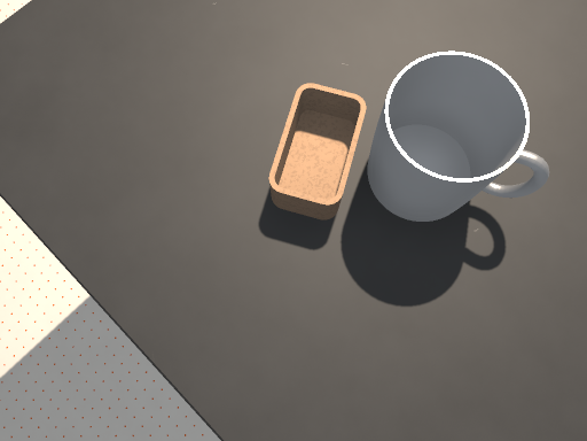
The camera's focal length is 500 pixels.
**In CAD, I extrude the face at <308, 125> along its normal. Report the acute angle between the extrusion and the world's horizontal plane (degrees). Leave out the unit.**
90

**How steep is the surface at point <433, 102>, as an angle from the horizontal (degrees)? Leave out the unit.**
88

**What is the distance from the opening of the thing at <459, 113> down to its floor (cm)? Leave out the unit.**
10.1

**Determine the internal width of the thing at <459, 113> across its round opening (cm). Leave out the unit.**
9.2

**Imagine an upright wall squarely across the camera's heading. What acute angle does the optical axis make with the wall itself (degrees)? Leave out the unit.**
16

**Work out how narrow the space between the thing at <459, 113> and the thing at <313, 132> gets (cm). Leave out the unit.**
1.2

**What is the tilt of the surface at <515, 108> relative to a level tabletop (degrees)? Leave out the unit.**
90

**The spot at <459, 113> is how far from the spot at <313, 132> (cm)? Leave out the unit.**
12.3

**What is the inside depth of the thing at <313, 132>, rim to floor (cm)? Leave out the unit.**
3.8

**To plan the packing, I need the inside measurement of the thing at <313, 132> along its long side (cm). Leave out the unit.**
9.0

